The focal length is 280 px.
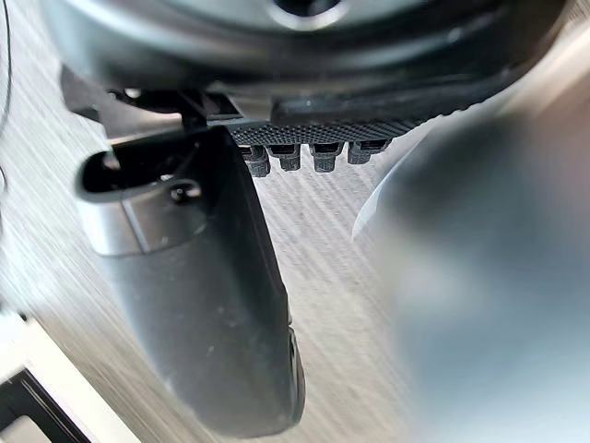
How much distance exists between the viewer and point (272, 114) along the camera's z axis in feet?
0.201

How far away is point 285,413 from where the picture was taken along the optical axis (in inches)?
2.97

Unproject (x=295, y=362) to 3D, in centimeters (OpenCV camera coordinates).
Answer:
(-0.2, 4.0, 8.2)

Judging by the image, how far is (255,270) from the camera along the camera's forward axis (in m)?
0.061

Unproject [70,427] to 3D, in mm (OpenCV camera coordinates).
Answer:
(-789, 692, 942)

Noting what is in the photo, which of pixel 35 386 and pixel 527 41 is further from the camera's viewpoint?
pixel 35 386

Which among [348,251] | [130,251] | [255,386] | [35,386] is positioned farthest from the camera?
[35,386]

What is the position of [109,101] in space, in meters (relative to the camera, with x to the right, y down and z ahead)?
(-0.033, -0.022, 0.049)

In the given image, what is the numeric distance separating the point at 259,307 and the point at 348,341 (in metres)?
0.759

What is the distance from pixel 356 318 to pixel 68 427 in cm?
105.8

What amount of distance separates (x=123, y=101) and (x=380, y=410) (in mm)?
935

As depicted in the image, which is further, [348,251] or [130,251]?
[348,251]

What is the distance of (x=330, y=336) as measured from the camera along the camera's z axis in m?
0.760

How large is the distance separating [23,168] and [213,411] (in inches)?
47.09

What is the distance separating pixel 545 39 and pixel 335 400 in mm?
927

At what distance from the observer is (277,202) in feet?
2.301

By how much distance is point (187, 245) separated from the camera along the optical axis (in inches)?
1.88

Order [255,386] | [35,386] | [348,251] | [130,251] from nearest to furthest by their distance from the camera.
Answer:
[130,251], [255,386], [348,251], [35,386]

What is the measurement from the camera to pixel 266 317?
6.4 cm

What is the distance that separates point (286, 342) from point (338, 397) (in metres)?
0.868

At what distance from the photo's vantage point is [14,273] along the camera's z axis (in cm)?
102.8

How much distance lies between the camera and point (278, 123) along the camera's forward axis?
0.065 metres
